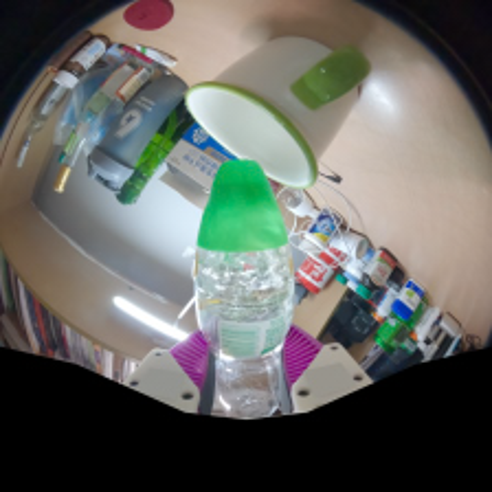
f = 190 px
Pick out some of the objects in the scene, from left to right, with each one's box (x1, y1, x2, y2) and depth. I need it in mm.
gray plastic container: [88, 75, 189, 191]; 215 mm
book: [103, 349, 114, 380]; 263 mm
book: [112, 354, 123, 382]; 276 mm
blue and white box: [165, 123, 235, 191]; 308 mm

